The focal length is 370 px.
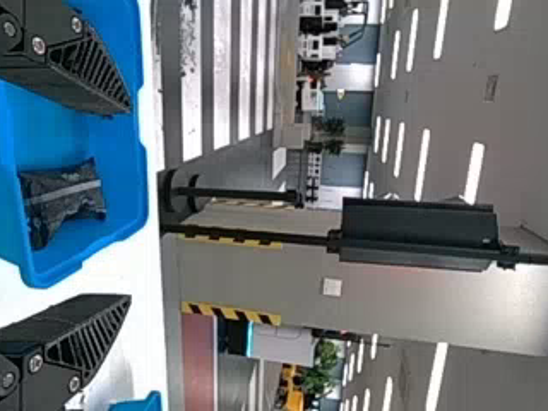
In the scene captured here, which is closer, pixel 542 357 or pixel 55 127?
pixel 55 127

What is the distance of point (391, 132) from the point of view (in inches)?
363.07

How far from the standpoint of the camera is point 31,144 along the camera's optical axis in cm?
41.8

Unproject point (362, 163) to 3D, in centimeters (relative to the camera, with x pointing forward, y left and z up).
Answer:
(1233.8, -289.4, 138.7)

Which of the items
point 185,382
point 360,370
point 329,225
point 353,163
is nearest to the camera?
point 329,225

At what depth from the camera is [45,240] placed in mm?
402

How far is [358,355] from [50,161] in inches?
408.66

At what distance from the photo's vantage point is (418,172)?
6.525 meters

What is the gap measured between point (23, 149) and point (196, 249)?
240.5 centimetres

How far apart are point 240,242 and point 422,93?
5.759m

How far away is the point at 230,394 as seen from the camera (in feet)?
15.895

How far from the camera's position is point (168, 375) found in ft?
9.219

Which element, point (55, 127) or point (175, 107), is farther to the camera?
point (175, 107)

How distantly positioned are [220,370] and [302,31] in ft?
25.969

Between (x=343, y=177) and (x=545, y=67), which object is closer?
(x=545, y=67)

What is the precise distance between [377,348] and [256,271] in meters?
7.123

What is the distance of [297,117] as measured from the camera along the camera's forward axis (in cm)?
968.4

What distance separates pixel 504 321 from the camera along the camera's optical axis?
8.297 ft

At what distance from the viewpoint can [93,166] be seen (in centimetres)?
47.6

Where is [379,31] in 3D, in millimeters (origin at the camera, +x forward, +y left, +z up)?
(11279, -3182, 5281)

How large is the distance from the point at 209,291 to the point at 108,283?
7.565 feet

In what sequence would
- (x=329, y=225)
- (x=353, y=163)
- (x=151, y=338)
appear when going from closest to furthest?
(x=151, y=338), (x=329, y=225), (x=353, y=163)

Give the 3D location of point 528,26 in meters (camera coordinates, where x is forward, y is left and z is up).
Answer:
(3.375, -2.280, 1.611)
